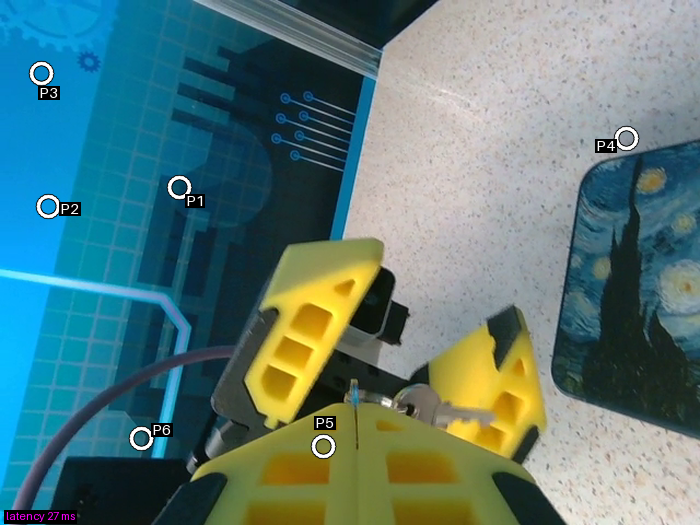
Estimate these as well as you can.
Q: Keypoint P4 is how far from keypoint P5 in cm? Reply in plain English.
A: Keypoint P5 and keypoint P4 are 33.0cm apart.
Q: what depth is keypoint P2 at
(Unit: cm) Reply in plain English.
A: From the lens, keypoint P2 is about 61.5cm away.
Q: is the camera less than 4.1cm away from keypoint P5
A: no
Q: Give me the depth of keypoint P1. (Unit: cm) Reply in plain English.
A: Along the camera's viewing axis, keypoint P1 is 68.8cm out.
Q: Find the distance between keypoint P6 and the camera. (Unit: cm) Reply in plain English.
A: In camera coordinates, keypoint P6 has a depth of 67.7cm.
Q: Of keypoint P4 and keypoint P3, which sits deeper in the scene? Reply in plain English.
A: Given keypoint P4 and keypoint P3, the farther one from the lens is keypoint P3.
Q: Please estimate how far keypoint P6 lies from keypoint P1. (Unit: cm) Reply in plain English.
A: The vector from keypoint P6 to keypoint P1 has a length of 40.5cm.
